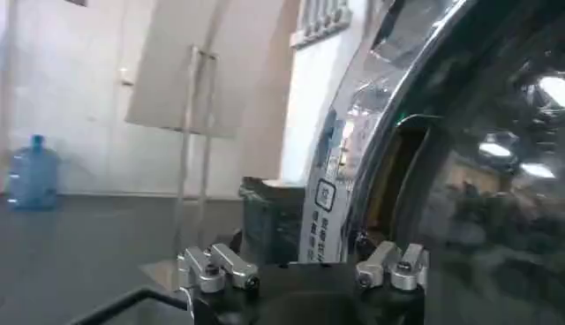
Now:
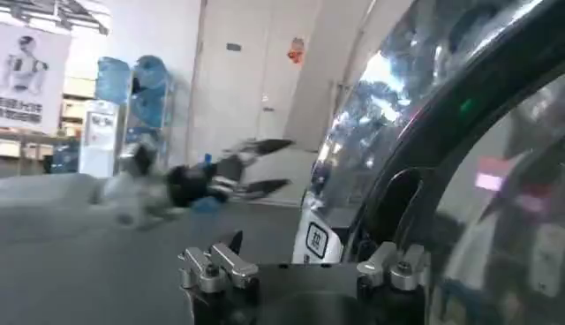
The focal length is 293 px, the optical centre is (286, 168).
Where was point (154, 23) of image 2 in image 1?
out of view
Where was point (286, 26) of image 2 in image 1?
out of view
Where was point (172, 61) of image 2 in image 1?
out of view
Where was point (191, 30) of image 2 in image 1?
out of view
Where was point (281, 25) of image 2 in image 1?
out of view
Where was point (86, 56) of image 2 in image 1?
out of view
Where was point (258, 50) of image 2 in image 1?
[108, 9]
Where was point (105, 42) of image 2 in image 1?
out of view
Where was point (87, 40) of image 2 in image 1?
out of view
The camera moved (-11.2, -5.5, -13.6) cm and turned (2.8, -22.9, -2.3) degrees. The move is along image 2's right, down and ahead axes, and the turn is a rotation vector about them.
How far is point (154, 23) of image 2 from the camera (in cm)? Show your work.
Match in image 1: out of view, so can't triangulate
Depth by eye ≈ 376.5 cm
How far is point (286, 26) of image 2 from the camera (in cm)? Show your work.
Match in image 1: out of view, so can't triangulate
Depth by eye ≈ 405.3 cm
